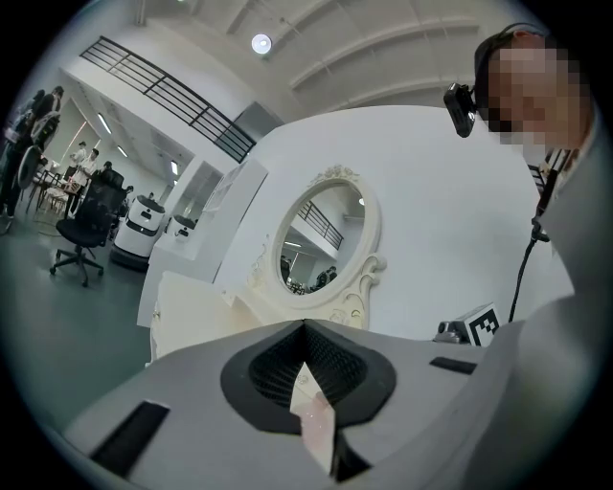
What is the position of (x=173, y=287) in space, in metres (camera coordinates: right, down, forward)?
(-0.584, 0.189, 0.493)

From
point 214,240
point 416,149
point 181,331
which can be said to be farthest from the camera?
point 214,240

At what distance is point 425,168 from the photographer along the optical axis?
464 mm

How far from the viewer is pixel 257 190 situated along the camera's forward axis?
1424mm

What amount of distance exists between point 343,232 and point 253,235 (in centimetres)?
73.9

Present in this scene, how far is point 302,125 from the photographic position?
5.409 ft

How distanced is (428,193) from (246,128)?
15.755 feet

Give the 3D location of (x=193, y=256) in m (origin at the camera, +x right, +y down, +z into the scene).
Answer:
(-1.042, 0.102, 1.148)

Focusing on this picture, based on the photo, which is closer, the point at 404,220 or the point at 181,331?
the point at 181,331

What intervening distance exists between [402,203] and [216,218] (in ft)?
4.509

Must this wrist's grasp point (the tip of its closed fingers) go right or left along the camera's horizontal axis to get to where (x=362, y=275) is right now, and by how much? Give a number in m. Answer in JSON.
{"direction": "right", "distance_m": 0.170}

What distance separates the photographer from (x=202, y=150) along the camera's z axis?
2.382 metres

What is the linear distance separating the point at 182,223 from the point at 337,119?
2.591 m

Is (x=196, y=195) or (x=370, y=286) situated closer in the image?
(x=370, y=286)

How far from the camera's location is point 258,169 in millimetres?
1387

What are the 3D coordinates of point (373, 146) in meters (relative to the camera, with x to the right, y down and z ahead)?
(0.386, -0.568, 0.696)

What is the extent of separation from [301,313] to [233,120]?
464.5cm

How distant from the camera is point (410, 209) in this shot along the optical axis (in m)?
0.458

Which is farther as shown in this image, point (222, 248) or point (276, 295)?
point (222, 248)

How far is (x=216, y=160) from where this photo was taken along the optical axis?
265.5 cm

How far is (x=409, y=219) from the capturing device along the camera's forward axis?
1.468 feet

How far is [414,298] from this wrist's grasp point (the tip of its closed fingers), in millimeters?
407

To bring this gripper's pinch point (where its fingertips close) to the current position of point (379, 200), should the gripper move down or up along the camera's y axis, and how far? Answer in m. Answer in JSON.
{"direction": "up", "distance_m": 0.240}

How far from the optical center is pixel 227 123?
2.722 metres

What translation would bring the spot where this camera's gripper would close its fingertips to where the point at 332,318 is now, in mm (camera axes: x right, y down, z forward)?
(74, 172, 303)

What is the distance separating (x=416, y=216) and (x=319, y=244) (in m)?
0.406

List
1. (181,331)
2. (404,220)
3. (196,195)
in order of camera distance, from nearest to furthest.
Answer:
(181,331), (404,220), (196,195)
